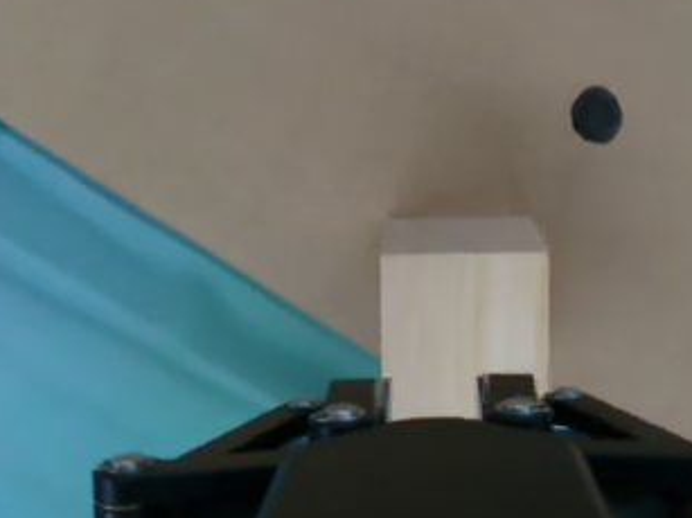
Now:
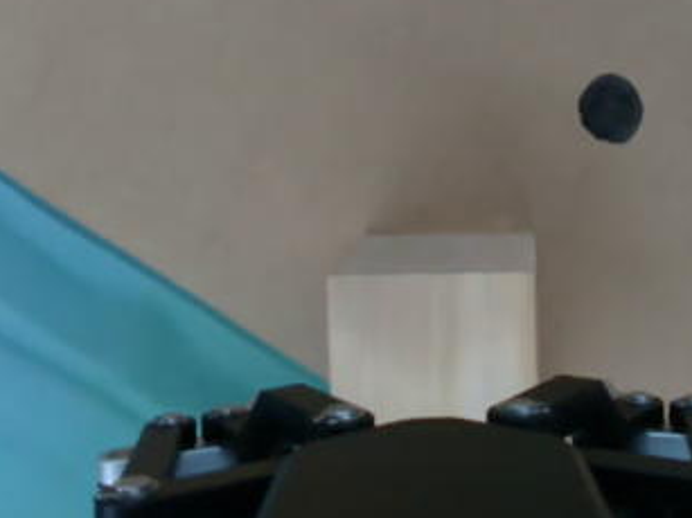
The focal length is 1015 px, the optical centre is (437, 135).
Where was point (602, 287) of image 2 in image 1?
[585, 261]
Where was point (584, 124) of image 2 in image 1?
[575, 127]
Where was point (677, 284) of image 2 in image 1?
[645, 259]
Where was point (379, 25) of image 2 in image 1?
[406, 41]
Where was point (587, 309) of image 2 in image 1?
[572, 279]
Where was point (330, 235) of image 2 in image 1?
[358, 217]
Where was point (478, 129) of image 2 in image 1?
[488, 130]
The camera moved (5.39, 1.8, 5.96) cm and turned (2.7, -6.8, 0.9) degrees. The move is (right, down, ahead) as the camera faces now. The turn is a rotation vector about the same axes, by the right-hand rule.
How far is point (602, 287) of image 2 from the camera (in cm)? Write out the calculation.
In image 1: (585, 261)
Lens distortion: small
Without the rotation = (585, 261) rotated by (-2.7, 6.8, -0.9) degrees = (715, 310)
Disparity in x = 715 - 602 = 113 px
Pixels from centre = 715 - 437 = 278 px
Depth = (focal length × move right - pixels from centre × move ahead) / disparity = (1015 × 5.39 - 278 × 5.96) / 113 = (5470.85 - 1656.88) / 113 = 3813.97 / 113 = 33.8 cm
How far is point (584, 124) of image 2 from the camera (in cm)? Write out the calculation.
In image 1: (575, 127)
Lens distortion: small
Without the rotation = (575, 127) rotated by (-2.7, 6.8, -0.9) degrees = (701, 172)
Disparity in x = 701 - 584 = 117 px
Pixels from centre = 701 - 437 = 264 px
Depth = (focal length × move right - pixels from centre × move ahead) / disparity = (1015 × 5.39 - 264 × 5.96) / 117 = (5470.85 - 1573.44) / 117 = 3897.41 / 117 = 33.3 cm
